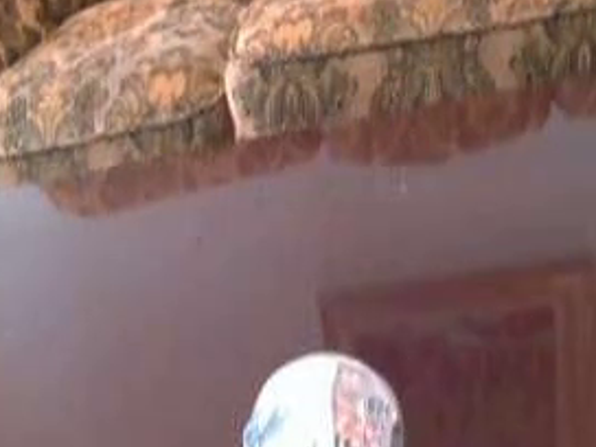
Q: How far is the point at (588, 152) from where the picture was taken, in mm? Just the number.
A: 516
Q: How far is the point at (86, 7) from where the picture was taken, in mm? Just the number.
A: 1573
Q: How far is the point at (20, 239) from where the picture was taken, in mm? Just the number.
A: 603
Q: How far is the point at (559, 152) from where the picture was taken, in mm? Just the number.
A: 525
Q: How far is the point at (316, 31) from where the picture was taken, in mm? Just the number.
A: 996
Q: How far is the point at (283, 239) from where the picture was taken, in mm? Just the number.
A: 506
